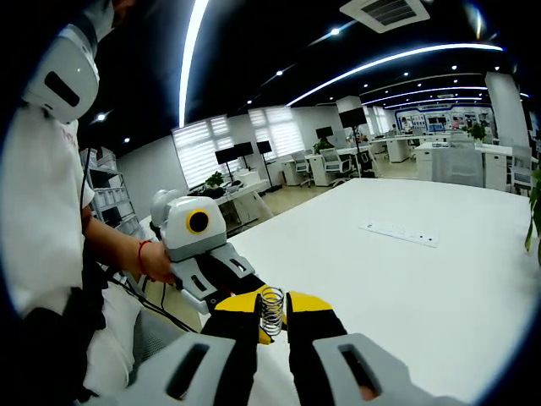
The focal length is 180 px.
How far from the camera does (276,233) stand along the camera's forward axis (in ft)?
2.438

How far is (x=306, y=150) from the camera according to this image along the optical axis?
5.591m

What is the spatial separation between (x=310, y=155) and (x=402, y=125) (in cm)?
494.0

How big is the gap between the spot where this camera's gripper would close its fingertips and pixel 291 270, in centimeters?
38.0

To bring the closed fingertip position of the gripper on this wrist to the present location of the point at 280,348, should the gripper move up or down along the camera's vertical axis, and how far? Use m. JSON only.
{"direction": "down", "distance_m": 0.195}

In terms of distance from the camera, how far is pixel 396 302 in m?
0.256

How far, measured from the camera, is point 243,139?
4.723 m

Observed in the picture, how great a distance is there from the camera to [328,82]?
363.2cm

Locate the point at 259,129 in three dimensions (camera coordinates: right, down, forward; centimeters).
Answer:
(-45.0, -236.2, 490.7)

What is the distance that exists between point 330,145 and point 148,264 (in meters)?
4.346

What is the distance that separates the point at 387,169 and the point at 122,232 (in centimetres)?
582.5

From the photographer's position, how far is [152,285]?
6.270ft

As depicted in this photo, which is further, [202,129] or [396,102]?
[396,102]

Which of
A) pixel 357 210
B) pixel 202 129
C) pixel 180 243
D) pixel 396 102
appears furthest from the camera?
pixel 396 102

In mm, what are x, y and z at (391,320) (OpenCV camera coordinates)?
(216, 204, 226)

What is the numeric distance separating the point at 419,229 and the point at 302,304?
558mm

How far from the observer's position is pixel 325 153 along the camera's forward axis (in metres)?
3.638

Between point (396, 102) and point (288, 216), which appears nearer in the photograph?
point (288, 216)

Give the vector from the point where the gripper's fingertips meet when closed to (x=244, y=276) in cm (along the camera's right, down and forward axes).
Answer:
(-3.5, 0.9, 5.3)

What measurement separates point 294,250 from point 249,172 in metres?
2.143

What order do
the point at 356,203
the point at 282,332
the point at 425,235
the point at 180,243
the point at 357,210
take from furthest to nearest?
1. the point at 356,203
2. the point at 357,210
3. the point at 425,235
4. the point at 282,332
5. the point at 180,243

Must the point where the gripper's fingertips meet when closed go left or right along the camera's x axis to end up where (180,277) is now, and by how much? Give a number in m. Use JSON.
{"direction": "left", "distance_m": 0.101}

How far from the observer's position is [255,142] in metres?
4.914

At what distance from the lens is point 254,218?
322.5 cm

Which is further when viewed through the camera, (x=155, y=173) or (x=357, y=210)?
(x=155, y=173)

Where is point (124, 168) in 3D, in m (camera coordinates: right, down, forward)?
(-3.877, -1.054, 3.313)

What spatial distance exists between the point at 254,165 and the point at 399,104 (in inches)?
258.80
